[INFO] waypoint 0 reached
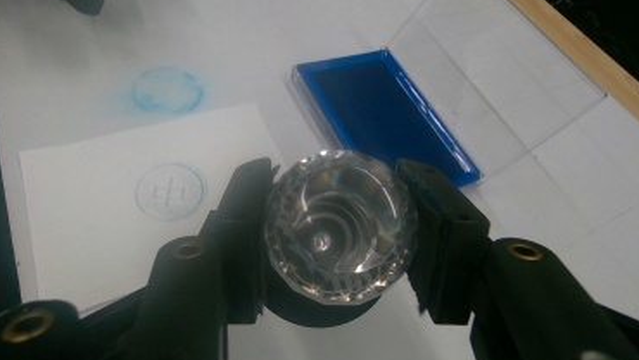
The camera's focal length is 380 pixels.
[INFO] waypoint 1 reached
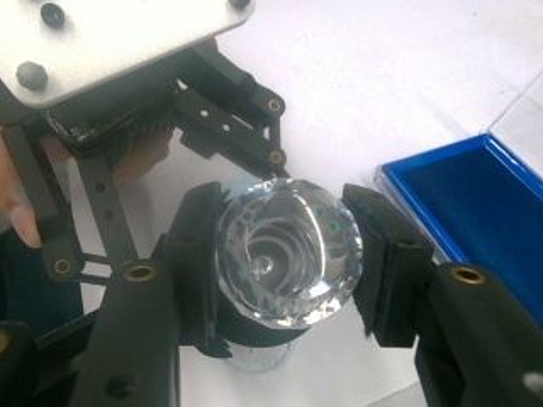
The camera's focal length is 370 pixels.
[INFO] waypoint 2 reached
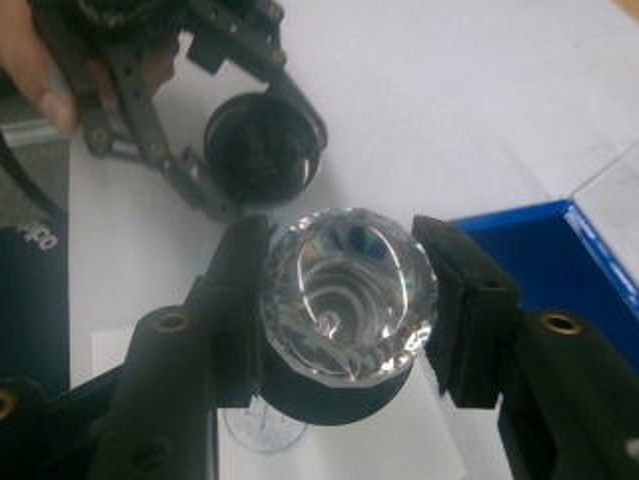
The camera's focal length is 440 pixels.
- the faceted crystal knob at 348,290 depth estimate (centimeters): 8.6
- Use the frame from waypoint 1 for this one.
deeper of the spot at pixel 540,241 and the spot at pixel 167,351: spot at pixel 540,241
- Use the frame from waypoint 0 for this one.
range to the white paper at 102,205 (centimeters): 21.0
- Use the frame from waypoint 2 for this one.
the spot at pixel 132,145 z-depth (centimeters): 18.0
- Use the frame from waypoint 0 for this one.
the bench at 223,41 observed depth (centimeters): 30.1
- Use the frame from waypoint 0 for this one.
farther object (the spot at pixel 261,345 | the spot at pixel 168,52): spot at pixel 168,52
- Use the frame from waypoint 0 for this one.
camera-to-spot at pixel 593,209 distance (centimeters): 29.3
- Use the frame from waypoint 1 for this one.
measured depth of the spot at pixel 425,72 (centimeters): 32.9
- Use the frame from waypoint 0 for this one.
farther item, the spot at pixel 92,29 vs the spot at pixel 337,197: spot at pixel 92,29
